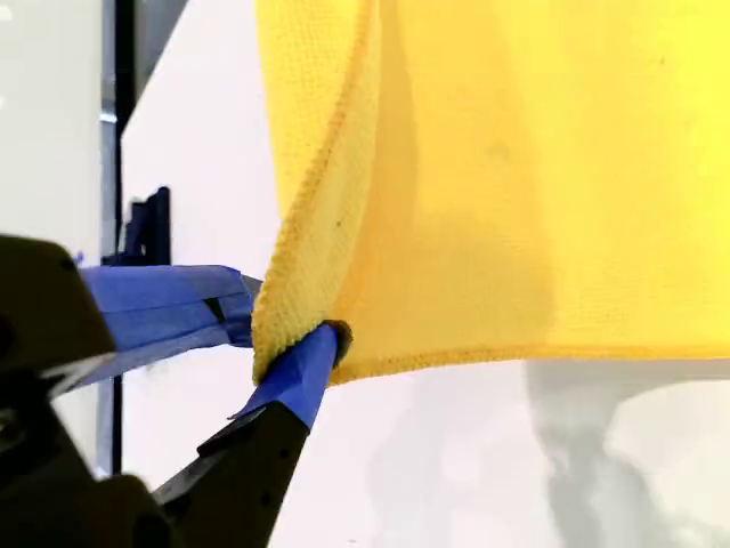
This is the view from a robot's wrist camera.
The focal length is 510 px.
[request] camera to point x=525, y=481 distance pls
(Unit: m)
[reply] About 0.241 meters
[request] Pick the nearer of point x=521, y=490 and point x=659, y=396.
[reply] Point x=659, y=396
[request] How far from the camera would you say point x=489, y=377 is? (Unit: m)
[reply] About 0.260 meters
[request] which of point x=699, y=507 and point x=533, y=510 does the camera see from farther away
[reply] Point x=533, y=510
